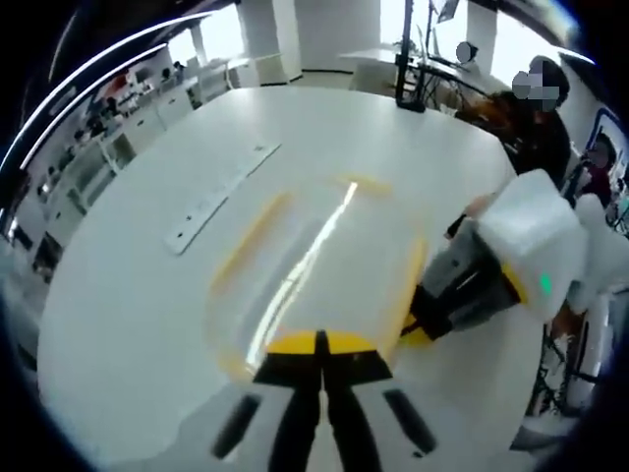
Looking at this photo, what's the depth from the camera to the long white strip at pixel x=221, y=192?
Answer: It's 32.7 cm away.
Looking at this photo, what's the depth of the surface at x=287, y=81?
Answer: It's 331.9 cm away.
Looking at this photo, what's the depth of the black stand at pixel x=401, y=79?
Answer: It's 68.4 cm away.
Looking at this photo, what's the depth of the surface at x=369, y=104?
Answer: It's 53.4 cm away.
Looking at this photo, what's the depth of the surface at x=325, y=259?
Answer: It's 24.5 cm away.
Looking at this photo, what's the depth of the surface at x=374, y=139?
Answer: It's 40.1 cm away.
